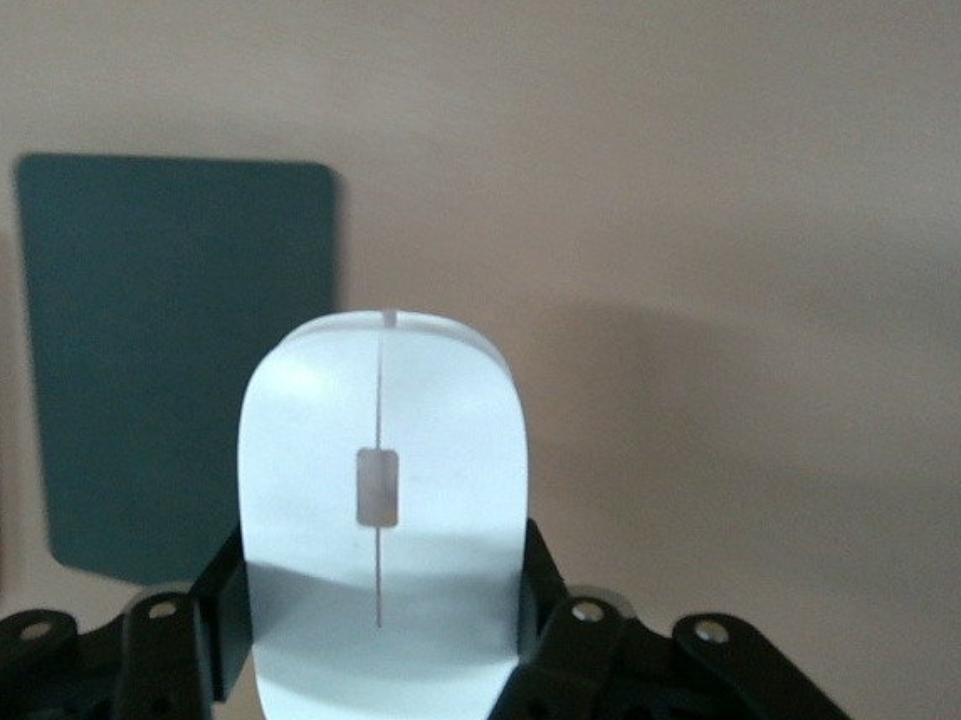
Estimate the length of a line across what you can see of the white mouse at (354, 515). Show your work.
Real size ≈ 6.0 cm
Edges: (241, 515), (526, 515)
Apparent size = 526 − 241 = 285 px
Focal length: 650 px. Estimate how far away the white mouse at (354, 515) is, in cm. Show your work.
Depth = focal length × real size ÷ apparent size = 650 × 6.0 ÷ 285 = 13.7 cm
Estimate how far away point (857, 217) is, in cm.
19.9
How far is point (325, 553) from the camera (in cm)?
13.8
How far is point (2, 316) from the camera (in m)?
0.31
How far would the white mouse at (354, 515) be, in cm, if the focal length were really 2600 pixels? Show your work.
Depth = focal length × real size ÷ apparent size = 2600 × 6.0 ÷ 285 = 54.7 cm
